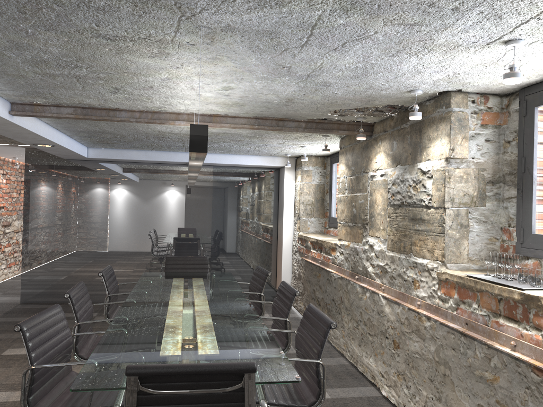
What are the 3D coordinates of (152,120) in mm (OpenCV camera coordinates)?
(-927, -649, 3680)

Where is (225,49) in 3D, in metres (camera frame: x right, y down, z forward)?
(-0.21, -0.72, 2.19)

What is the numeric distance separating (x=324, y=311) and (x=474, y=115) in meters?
2.97

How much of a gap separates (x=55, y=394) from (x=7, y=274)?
168 inches

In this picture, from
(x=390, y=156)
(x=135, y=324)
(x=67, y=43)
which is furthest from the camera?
(x=390, y=156)

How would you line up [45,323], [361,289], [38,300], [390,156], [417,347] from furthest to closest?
[38,300] → [361,289] → [390,156] → [417,347] → [45,323]

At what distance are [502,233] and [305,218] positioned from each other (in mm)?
3728

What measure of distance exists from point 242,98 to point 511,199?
181 centimetres

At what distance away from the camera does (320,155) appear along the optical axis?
6.41m

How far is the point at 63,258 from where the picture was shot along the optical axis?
6594 millimetres

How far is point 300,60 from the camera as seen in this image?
2331mm

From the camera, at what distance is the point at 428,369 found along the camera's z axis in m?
2.97

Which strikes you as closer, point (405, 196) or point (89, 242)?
point (405, 196)

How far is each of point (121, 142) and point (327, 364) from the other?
3512 mm

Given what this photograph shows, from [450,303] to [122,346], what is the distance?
182 cm

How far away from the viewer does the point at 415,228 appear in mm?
3190

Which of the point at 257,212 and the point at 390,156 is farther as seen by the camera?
the point at 257,212

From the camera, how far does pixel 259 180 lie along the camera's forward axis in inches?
278

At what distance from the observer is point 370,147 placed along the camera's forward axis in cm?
402

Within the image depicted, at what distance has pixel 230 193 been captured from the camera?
22.9ft

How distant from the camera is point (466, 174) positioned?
2839 mm

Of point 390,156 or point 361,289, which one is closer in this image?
point 390,156

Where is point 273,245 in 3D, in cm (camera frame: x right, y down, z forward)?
(4, 64, 710)
